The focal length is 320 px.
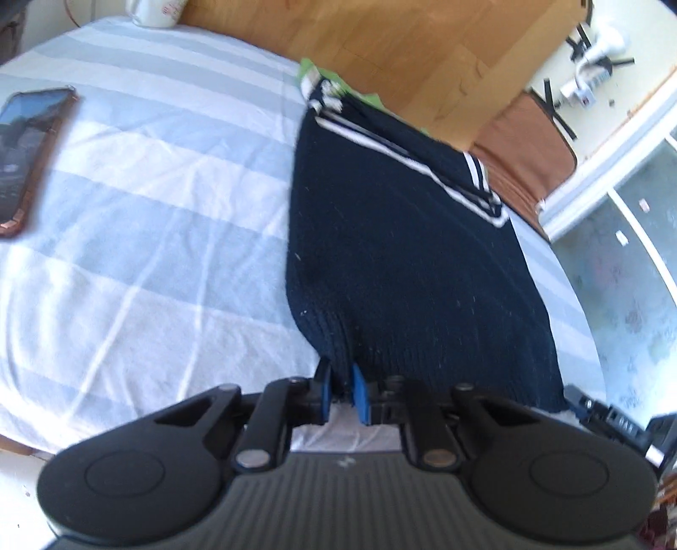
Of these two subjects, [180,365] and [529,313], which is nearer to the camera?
[180,365]

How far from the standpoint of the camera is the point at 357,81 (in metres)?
0.504

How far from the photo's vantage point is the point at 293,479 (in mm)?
52

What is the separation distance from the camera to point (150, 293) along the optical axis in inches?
5.26

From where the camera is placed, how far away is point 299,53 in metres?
0.444

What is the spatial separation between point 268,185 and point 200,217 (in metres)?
0.064

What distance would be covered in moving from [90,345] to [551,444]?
0.168 meters

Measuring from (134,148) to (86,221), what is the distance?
7.4cm

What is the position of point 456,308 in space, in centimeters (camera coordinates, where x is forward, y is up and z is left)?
(24.9, -1.5, -9.1)

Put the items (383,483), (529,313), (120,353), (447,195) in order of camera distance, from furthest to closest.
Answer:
1. (447,195)
2. (529,313)
3. (120,353)
4. (383,483)

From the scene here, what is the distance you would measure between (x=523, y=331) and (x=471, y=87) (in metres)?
0.507

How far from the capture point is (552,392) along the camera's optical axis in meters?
0.274

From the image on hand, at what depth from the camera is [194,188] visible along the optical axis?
0.181 meters

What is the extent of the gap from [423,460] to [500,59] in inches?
27.16

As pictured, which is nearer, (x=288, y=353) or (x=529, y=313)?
(x=288, y=353)

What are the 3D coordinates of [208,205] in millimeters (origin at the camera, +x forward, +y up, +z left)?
(181, 53, 86)

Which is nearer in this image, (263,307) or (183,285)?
(183,285)

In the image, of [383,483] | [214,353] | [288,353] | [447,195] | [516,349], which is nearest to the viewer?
[383,483]

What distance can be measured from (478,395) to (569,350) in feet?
1.460

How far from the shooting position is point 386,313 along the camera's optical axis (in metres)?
0.201

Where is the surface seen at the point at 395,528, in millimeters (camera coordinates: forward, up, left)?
(40, -39, -8)

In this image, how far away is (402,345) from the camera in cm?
19.3

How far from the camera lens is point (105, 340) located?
109mm
